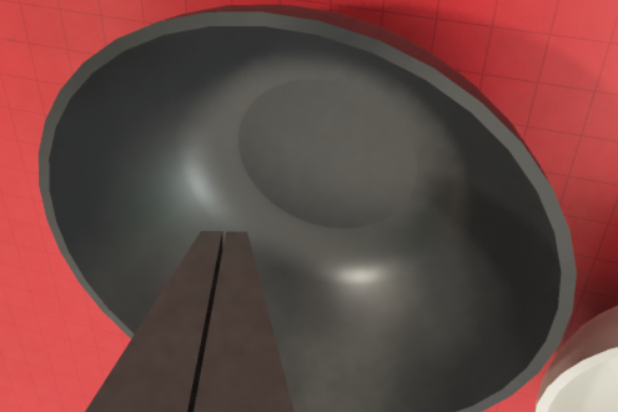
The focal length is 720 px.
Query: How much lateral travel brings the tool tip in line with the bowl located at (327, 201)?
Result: right: 25 mm
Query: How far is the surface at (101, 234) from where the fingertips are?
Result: about 71 mm
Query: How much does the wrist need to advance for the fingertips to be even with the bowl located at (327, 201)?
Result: about 65 mm
